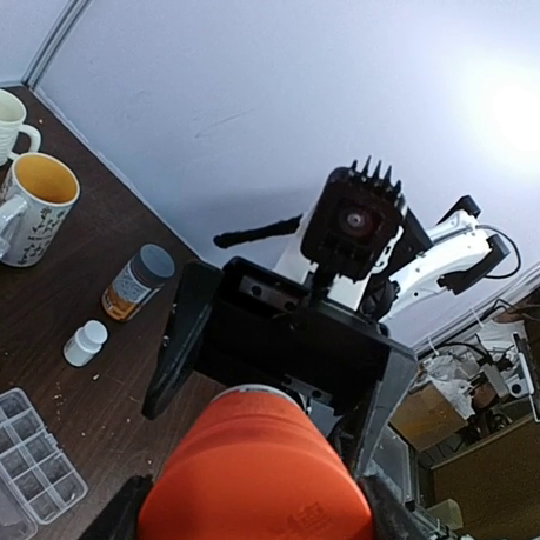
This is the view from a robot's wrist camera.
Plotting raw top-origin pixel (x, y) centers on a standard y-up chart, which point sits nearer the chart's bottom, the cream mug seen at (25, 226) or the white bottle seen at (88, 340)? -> the cream mug
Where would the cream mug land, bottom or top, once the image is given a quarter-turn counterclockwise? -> bottom
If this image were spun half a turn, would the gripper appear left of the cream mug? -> yes
